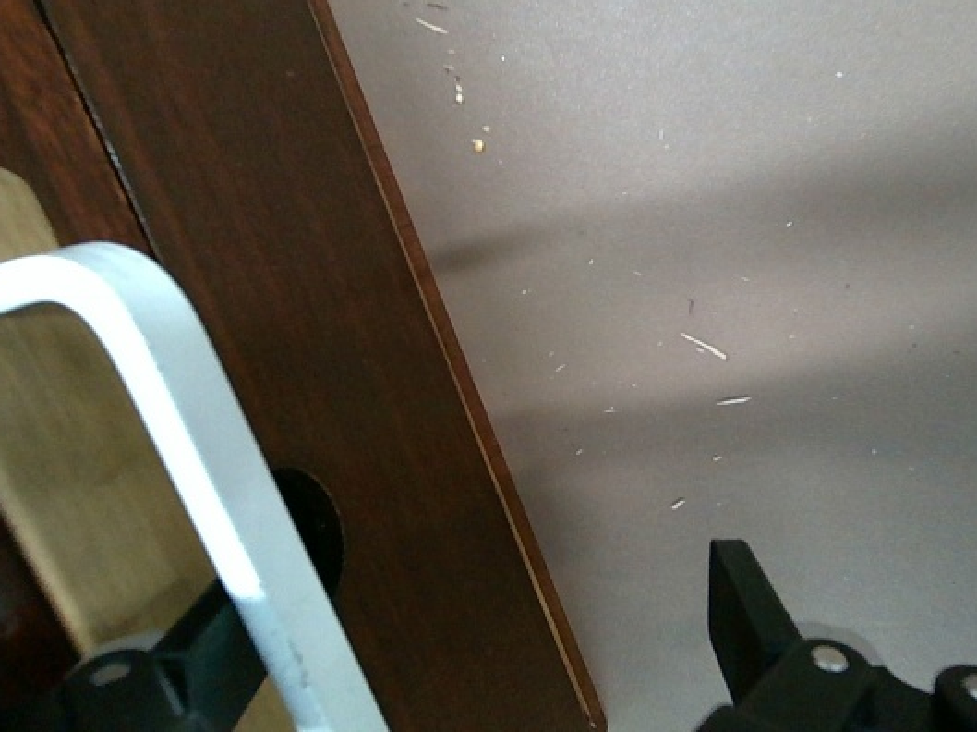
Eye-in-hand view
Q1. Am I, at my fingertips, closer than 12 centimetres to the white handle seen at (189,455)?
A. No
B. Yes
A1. B.

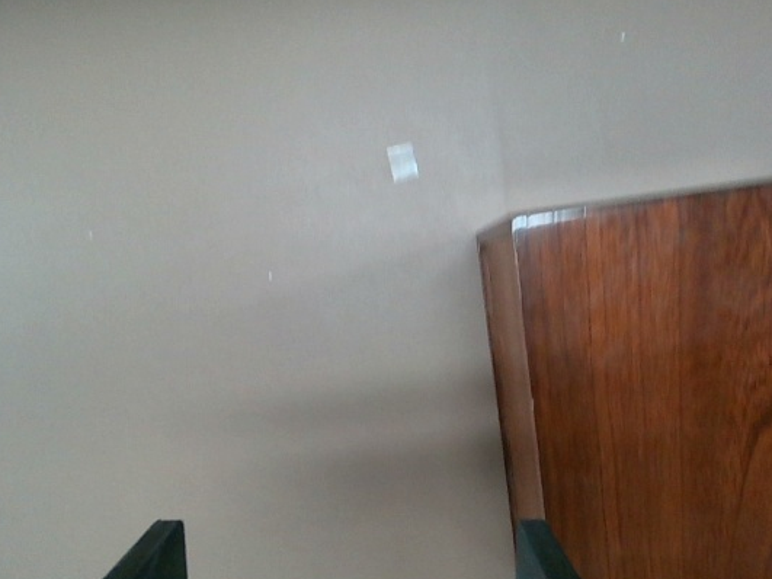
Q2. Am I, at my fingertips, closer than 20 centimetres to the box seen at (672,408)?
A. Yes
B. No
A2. B.

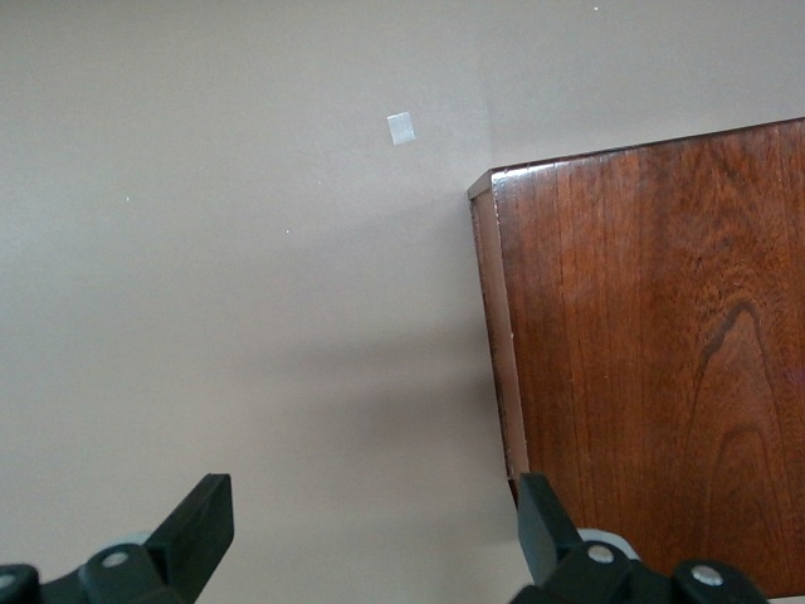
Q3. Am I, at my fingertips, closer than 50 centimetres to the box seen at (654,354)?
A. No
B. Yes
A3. B.

